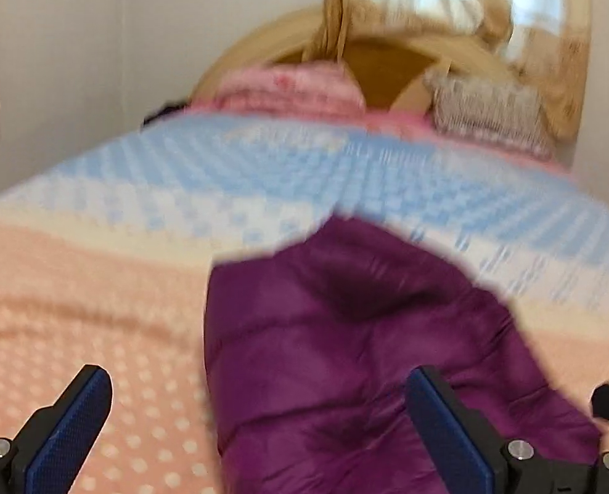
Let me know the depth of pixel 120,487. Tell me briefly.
18.2 centimeters from the camera.
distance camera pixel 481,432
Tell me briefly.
7.5 centimeters.
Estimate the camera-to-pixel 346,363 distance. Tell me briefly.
Its depth is about 20.0 centimeters.
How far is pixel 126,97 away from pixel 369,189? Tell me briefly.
I'd say 194.0 centimeters.
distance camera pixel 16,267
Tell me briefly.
Somewhere near 36.7 centimeters.
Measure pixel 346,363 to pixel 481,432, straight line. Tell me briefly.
approx 12.8 centimeters
